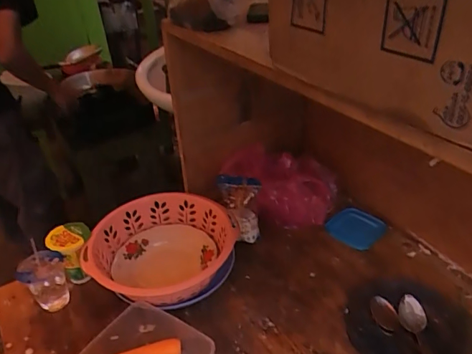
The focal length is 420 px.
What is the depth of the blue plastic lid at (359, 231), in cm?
83.6
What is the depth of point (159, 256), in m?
0.695
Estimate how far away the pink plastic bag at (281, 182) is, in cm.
88.0
